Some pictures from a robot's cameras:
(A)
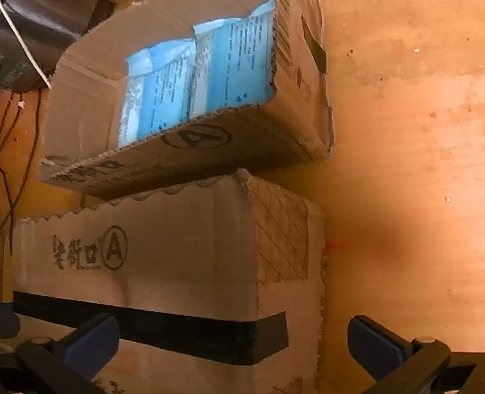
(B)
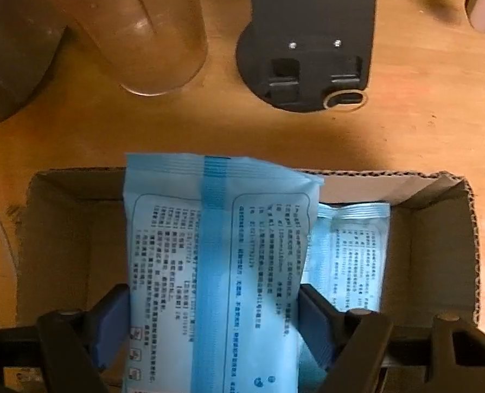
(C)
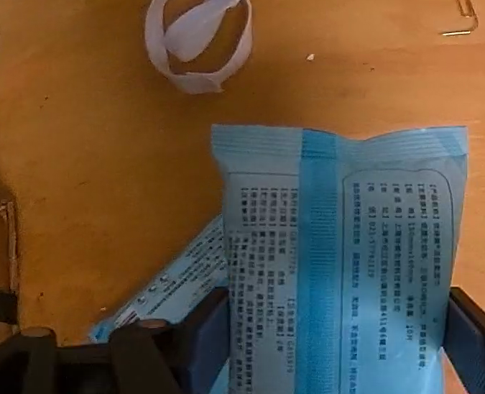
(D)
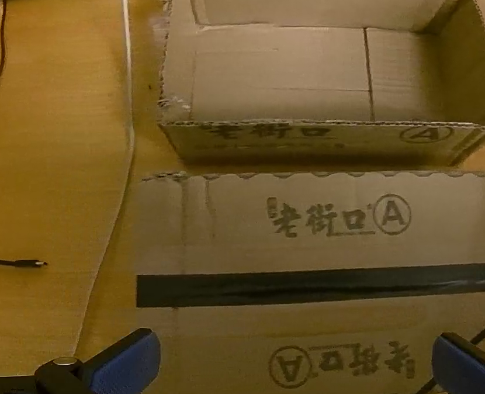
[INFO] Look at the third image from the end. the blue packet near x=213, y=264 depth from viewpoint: 5 inches
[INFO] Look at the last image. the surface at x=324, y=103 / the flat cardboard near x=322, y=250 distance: 6 inches
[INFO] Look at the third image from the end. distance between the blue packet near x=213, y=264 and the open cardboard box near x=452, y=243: 5 inches
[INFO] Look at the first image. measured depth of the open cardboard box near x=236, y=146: 8 inches
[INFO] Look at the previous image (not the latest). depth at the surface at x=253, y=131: 5 inches
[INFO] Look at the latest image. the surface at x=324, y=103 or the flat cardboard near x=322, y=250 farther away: The surface at x=324, y=103
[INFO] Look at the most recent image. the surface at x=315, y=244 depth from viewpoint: 9 inches
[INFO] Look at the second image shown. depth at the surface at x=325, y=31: 8 inches
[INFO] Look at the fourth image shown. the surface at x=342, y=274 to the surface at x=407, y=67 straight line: 8 inches
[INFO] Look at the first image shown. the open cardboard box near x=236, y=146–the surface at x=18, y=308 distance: 8 inches
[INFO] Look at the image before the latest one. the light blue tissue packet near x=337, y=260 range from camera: 5 inches
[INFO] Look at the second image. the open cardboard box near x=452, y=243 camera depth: 7 inches
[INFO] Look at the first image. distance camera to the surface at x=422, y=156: 7 inches
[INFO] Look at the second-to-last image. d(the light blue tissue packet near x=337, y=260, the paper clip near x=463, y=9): 8 inches
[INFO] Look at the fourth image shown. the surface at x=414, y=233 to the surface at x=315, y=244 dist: 2 inches
